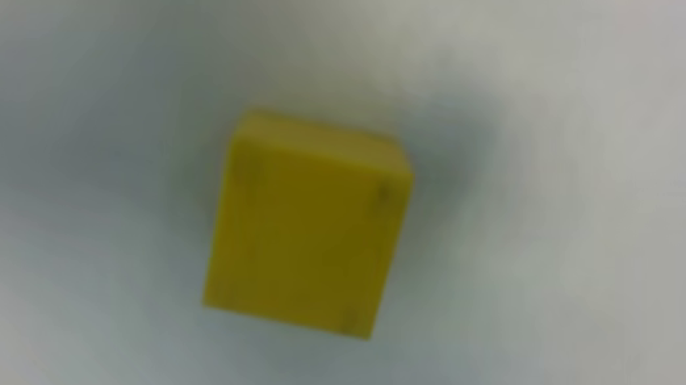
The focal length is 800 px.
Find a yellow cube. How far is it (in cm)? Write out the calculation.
Position in the image: (305, 226)
Edge pixels: (219, 204), (396, 242)
Apparent size = √((396 − 219)² + (242 − 204)²) = 181 px
True size ≈ 4.3 cm
Depth = focal length × true size ÷ apparent size = 800 × 4.3 ÷ 181 = 19.0 cm
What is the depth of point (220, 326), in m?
0.249
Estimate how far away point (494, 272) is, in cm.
23.3
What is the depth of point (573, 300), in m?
0.233
